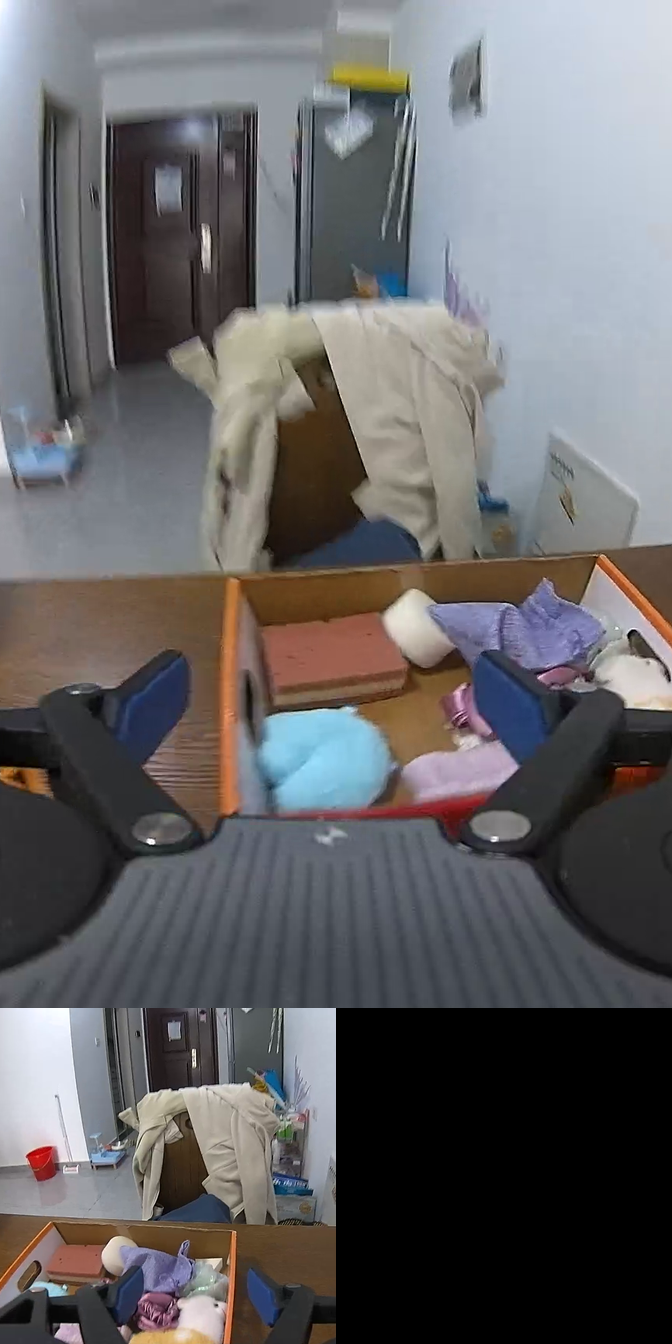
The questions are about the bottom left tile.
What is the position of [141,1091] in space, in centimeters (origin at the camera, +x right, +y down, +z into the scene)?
(-44.0, -136.1, 431.0)

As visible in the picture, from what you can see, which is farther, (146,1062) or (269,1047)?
(146,1062)

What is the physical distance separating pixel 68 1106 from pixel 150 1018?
2.43m

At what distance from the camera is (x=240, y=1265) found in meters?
0.42

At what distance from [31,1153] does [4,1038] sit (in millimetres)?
1378

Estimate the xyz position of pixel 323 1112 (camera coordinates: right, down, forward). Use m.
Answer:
(0.825, -0.364, 1.310)

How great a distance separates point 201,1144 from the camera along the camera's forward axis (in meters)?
0.97

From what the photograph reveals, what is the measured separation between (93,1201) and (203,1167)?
1456 millimetres

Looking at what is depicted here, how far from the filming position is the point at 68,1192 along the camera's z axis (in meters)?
2.45

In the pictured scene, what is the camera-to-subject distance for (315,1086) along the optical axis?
1441mm

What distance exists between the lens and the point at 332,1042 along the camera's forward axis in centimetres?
107.8

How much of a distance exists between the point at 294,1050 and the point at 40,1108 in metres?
2.49

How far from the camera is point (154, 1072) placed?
442.2cm

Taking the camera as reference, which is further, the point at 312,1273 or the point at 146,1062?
the point at 146,1062

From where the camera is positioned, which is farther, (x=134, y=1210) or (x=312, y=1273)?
(x=134, y=1210)

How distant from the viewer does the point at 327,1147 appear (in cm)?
125.7

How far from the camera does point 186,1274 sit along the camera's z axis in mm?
333

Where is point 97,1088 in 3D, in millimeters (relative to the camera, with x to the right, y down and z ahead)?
(-806, -989, 2958)

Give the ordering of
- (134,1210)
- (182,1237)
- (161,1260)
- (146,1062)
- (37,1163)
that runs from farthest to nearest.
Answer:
(146,1062) → (37,1163) → (134,1210) → (182,1237) → (161,1260)

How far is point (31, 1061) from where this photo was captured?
8.132 feet

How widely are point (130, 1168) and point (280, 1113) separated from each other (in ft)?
5.15

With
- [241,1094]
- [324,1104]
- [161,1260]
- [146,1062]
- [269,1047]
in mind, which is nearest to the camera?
[161,1260]

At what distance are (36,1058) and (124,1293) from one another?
9.832 feet
